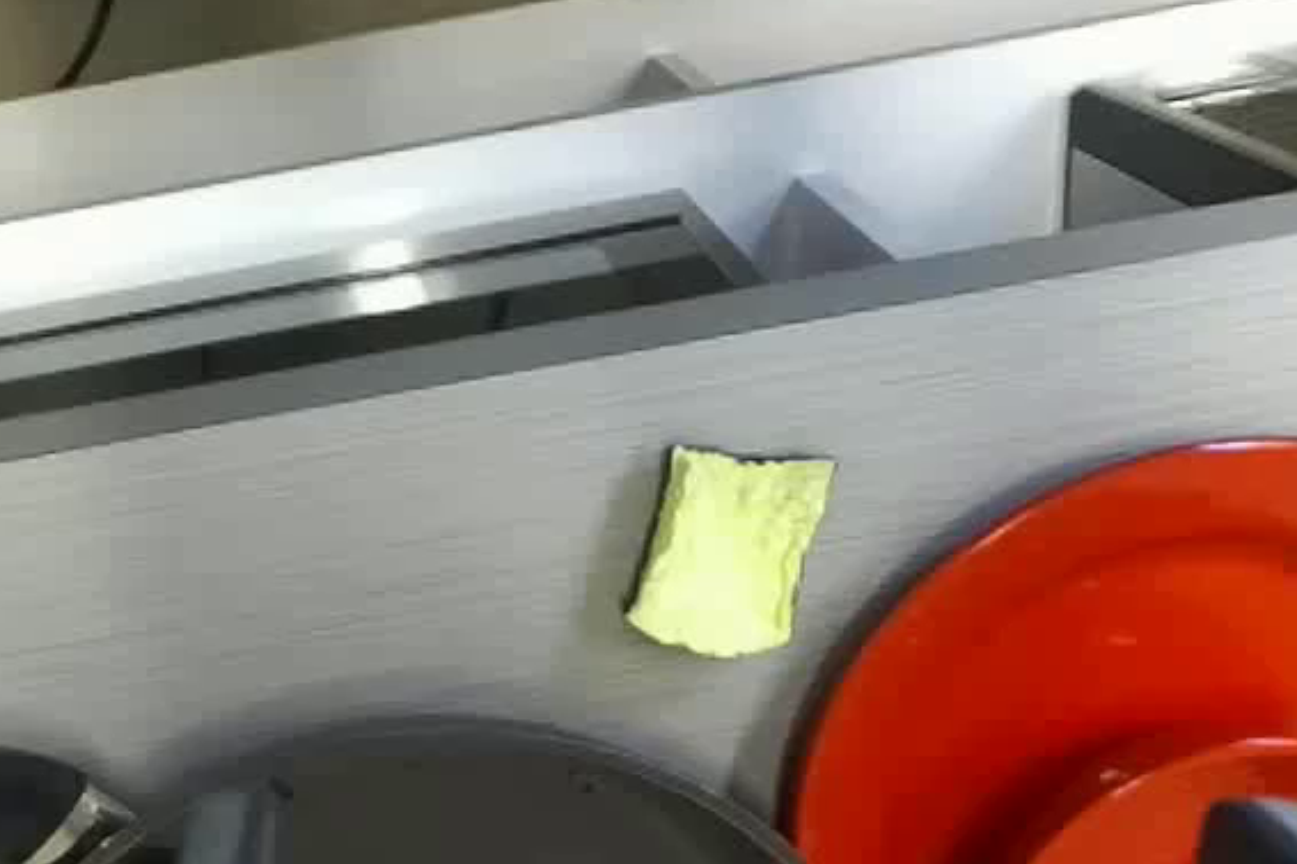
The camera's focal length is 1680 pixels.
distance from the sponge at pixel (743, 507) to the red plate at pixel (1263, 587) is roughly 176 mm
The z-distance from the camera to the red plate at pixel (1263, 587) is 545 mm.
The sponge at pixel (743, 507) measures 48 mm across.
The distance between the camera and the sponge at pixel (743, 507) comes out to 522 mm.
